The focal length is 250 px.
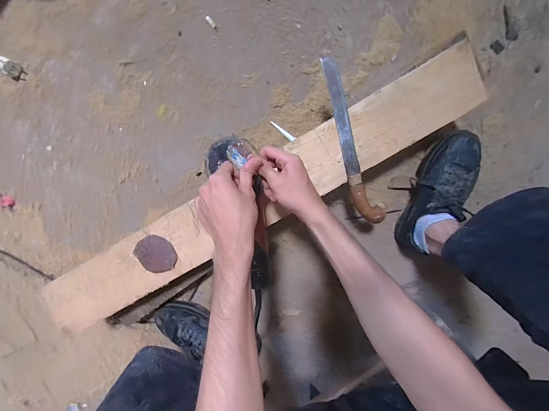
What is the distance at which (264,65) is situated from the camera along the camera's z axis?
1.876 feet

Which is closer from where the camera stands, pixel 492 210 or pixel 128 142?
pixel 492 210

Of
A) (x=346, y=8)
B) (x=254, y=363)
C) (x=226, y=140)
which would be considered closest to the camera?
(x=254, y=363)

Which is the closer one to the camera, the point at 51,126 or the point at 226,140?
the point at 226,140

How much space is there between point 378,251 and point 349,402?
12.95 inches

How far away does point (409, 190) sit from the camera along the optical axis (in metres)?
0.59

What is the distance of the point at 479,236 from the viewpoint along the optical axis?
0.39m

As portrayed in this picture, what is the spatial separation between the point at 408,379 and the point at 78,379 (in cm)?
88.1

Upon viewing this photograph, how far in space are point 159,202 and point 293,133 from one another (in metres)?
0.37

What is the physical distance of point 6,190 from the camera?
0.64 m

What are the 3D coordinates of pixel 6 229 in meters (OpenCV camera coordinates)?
(-0.712, 0.063, 0.660)

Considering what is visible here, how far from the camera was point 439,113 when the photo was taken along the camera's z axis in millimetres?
480

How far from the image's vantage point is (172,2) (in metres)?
0.57

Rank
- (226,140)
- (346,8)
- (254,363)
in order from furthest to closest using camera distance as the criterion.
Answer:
(346,8) → (226,140) → (254,363)

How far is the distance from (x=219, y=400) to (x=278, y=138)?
50.3 centimetres

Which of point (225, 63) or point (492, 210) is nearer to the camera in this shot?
point (492, 210)

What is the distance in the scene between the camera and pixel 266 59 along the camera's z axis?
0.57 meters

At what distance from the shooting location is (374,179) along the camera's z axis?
0.61m

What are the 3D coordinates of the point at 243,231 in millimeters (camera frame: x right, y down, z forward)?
(-37, 31, 297)

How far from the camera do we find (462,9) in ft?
1.80

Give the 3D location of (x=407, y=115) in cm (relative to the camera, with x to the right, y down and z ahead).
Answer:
(25.7, -17.5, 48.0)

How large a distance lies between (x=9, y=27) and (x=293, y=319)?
3.242 feet

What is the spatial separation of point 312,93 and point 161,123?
1.209ft
